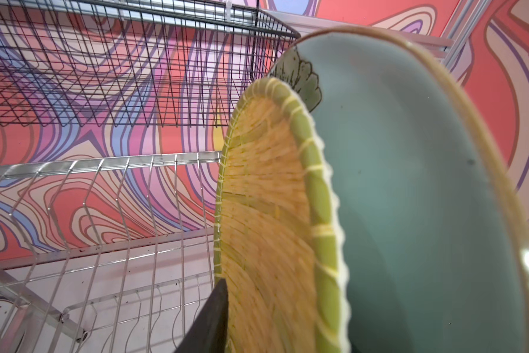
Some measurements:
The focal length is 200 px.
jaw tip to the yellow woven plate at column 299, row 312 distance: 4.3 cm.
